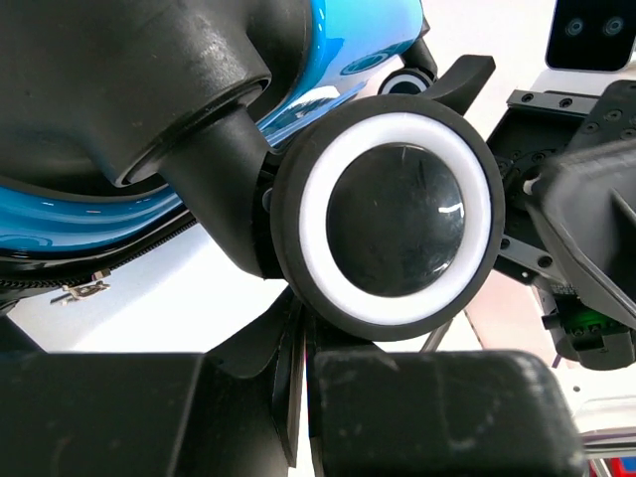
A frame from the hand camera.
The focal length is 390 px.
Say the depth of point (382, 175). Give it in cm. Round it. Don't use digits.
nine centimetres
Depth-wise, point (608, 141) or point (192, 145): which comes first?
point (192, 145)
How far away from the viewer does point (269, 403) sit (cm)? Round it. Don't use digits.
six centimetres
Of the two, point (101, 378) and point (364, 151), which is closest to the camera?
point (101, 378)
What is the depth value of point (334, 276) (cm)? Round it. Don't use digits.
eight centimetres
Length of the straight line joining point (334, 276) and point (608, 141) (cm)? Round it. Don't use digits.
sixteen centimetres
